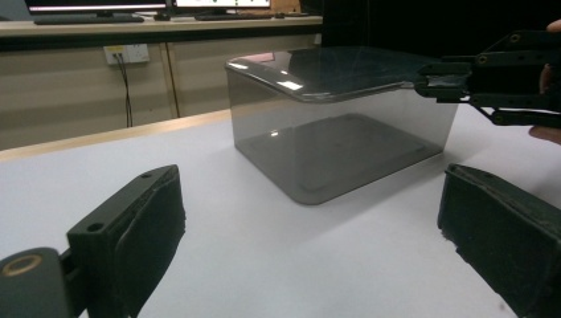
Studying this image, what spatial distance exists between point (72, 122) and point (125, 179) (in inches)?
48.57

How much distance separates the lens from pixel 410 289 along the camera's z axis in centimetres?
18.3

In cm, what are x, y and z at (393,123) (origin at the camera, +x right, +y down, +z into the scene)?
(10.6, -3.2, 26.7)

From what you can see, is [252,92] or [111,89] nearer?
[252,92]

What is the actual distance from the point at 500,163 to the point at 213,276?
339 mm

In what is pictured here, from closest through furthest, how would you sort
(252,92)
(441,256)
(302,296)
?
(302,296), (441,256), (252,92)

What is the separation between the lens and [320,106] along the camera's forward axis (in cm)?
21.3

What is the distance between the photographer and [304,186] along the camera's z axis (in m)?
0.247

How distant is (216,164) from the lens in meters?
0.318

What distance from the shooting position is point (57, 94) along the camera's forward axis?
1.184m

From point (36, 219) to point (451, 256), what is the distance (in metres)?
0.332

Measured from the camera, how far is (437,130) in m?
0.317

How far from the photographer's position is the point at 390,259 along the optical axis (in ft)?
0.674

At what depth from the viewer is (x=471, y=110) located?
485 millimetres

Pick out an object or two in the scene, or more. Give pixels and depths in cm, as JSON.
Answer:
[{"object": "grey box", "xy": [344, 133], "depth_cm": 23.6}]

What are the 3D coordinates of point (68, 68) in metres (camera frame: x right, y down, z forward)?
(-0.867, -0.370, 1.163)

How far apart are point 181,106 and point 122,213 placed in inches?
61.39

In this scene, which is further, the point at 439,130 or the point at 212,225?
the point at 439,130
